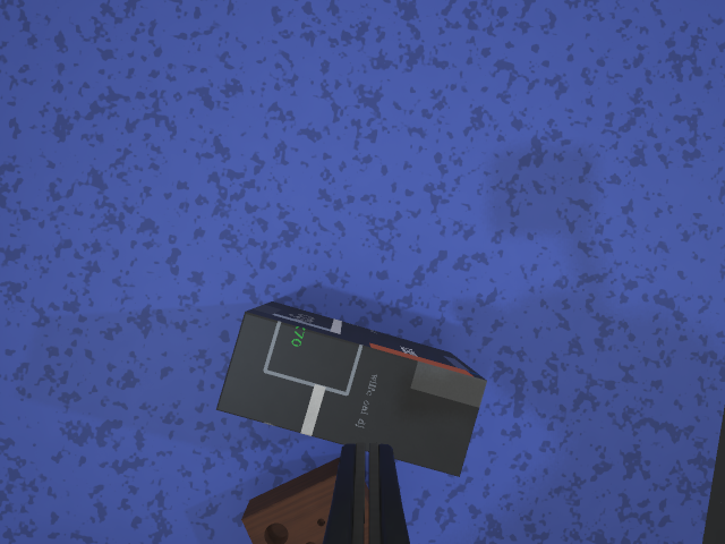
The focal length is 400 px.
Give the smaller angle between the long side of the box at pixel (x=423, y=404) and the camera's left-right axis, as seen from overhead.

Roughly 16 deg

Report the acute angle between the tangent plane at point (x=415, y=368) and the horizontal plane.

Roughly 1 deg

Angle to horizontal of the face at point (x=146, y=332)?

Roughly 0 deg

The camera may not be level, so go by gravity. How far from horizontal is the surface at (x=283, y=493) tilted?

Roughly 89 deg

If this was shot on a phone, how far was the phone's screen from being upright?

Roughly 88 deg

